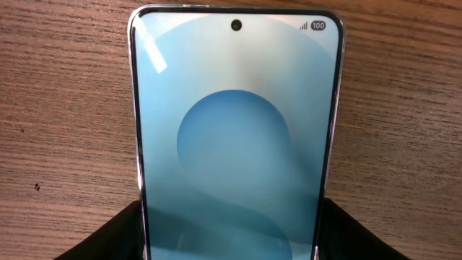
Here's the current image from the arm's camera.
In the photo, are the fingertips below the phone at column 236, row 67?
yes
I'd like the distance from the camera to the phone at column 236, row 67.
7.3 cm
